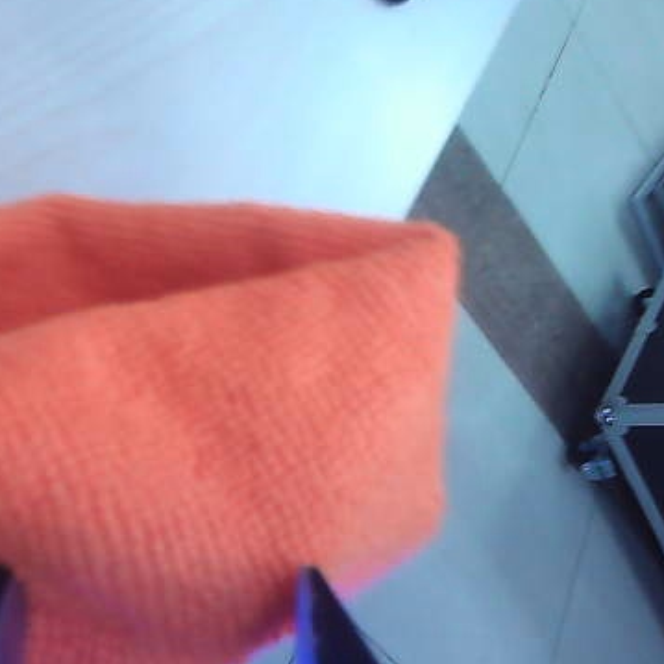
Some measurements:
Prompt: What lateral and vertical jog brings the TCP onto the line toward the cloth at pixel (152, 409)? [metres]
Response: 0.000 to the left, then 0.018 up

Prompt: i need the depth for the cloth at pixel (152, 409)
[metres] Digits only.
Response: 0.092

